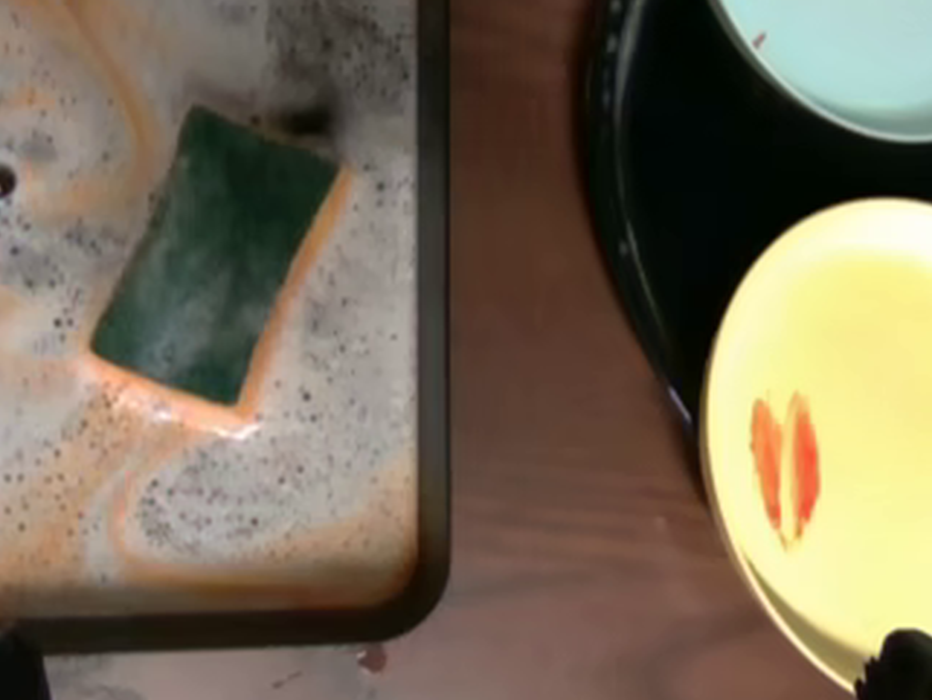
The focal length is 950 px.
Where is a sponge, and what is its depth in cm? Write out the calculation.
Location: (233, 239)
Edge pixels: (169, 386), (268, 138)
Size in the image = √((268 - 169)² + (386 - 138)²) = 267 px
True size ≈ 8.4 cm
Distance = focal length × true size / size in the image = 950 × 8.4 / 267 = 29.9 cm
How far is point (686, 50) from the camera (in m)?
0.356
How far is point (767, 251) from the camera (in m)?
0.328
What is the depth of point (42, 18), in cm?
30.7
